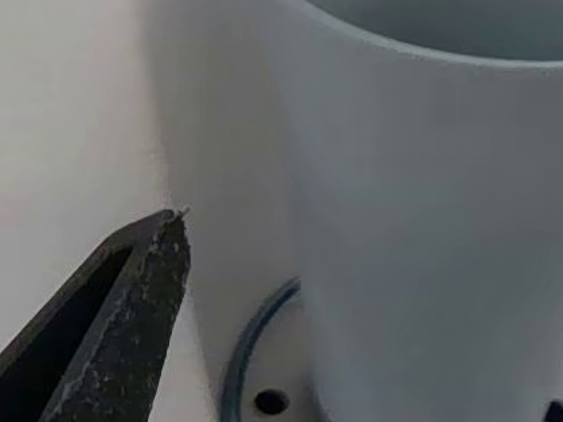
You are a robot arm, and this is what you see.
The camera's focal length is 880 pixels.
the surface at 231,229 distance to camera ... 19.6 centimeters.
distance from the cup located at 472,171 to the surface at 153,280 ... 5.3 centimeters.
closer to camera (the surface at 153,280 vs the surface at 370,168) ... The surface at 153,280.
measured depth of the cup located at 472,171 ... 14.1 centimeters.
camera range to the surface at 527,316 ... 17.0 centimeters.
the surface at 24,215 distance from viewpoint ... 16.0 centimeters.
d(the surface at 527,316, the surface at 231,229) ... 6.7 centimeters.
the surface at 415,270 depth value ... 16.0 centimeters.
